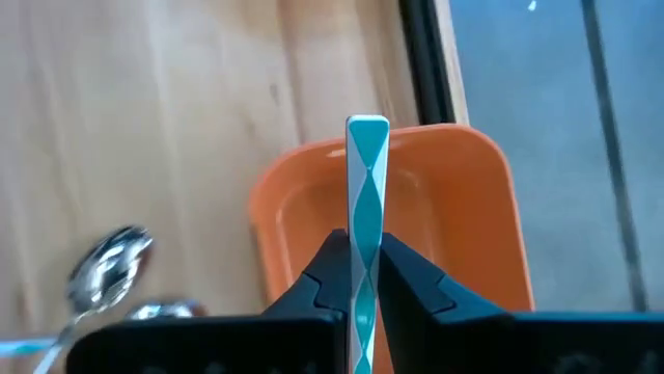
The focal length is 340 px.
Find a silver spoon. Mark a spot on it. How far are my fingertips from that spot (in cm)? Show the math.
Where the fingertips would meet: at (371, 244), depth ≈ 10.9 cm
Silver spoon: at (109, 269), depth ≈ 20.4 cm
Ahead = object depth − fingertip depth = 20.4 − 10.9 = 9.5 cm
Right of the fingertips ≈ -15.1 cm
Down from the fingertips ≈ 3.2 cm
Straight-line distance = √(ahead² + right² + down²) = √(9.5² + (-15.1)² + 3.2²) = 18.1 cm
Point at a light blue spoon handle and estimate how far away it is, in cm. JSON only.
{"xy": [367, 128], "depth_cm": 8.5}
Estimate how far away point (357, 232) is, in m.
0.089
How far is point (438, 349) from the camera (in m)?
0.056
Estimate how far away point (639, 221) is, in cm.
126.1
